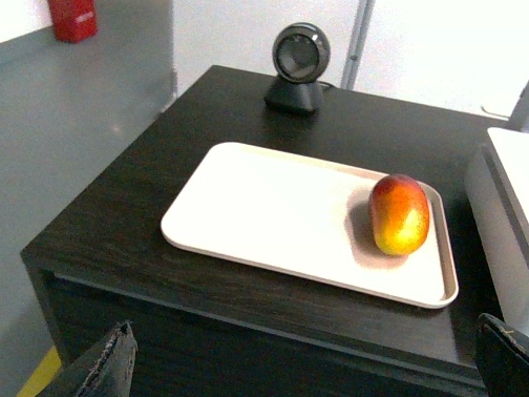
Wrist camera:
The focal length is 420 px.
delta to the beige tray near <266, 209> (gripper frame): Left: 5 mm / down: 155 mm / forward: 361 mm.
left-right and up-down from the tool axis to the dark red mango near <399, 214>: Right: 128 mm / down: 131 mm.
